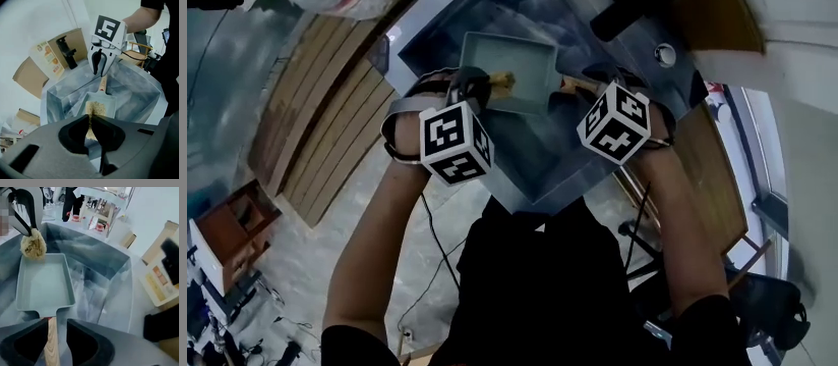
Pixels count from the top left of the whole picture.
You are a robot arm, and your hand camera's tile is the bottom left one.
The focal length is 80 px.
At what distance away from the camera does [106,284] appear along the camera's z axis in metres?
0.35

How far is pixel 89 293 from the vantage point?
0.29m

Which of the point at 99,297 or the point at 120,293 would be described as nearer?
the point at 120,293

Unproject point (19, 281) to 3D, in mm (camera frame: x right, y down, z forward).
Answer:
(-194, 11, 171)

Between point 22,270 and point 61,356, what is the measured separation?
11.25 inches

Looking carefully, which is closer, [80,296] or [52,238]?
[80,296]

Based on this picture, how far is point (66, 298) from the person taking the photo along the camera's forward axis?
0.24 meters

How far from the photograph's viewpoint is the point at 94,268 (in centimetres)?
36.0

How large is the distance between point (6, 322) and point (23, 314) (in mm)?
54

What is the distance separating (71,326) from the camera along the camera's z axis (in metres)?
0.09

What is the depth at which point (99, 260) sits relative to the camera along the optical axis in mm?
325

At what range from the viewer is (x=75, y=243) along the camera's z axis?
0.30 metres

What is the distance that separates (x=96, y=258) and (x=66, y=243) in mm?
132

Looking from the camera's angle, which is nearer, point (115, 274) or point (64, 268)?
point (64, 268)

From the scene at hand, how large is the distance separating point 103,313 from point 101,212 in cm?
133.9

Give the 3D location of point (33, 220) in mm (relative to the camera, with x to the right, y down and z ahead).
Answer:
(-93, -109, 109)

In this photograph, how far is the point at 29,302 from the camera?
176 mm
